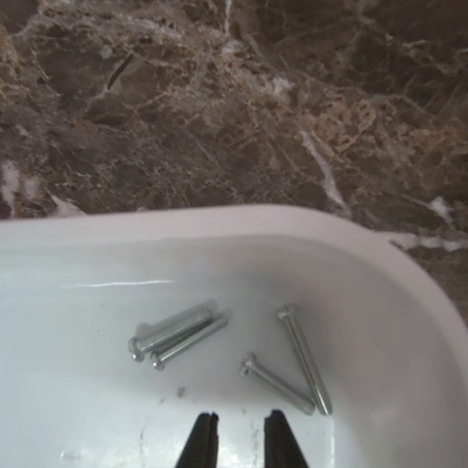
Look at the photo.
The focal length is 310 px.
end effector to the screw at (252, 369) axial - 3.3 cm
